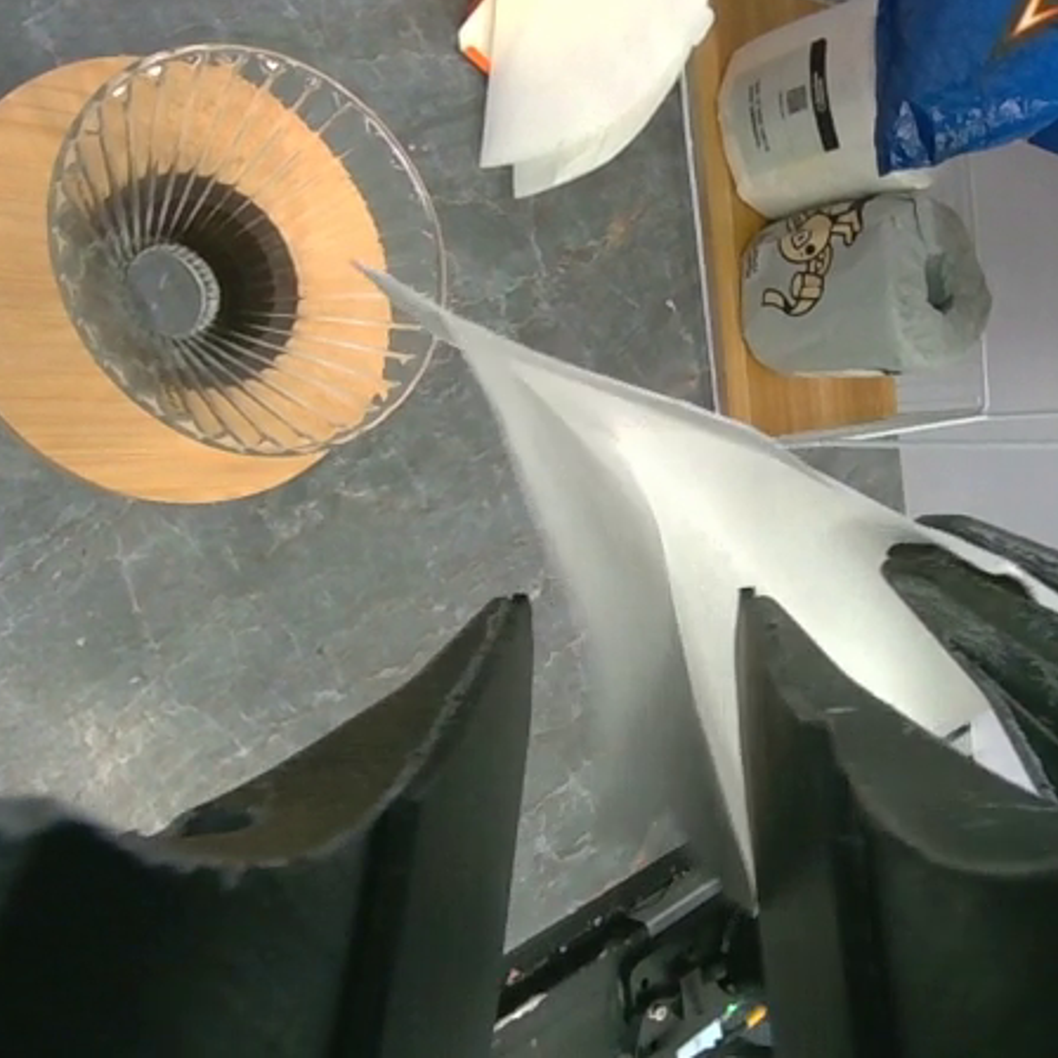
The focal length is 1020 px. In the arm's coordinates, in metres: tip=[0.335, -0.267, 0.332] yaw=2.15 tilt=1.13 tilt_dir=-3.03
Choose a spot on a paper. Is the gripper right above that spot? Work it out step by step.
Paper: at (688, 516)
Spot straight below the gripper: (47, 579)
Offset right in the picture ~ 0.006 m
Offset up in the picture ~ 0.015 m
Picture right, in the arm's axes = (cos(yaw), sin(yaw)) = (cos(2.15), sin(2.15)) = (-0.547, 0.837)
Picture up, in the arm's axes = (-sin(yaw), cos(yaw)) = (-0.837, -0.547)
Move = offset right * picture right + offset up * picture up = 0.006 * (-0.547, 0.837) + 0.015 * (-0.837, -0.547) = (-0.016, -0.003) m
New position = tip + move = (0.335, -0.267) + (-0.016, -0.003) = (0.319, -0.270) m
Length of the move = sqrt((-0.016)**2 + (-0.003)**2) = 0.016 m
Lined up (within 0.02 m)? 0.016 < 0.02, so yes
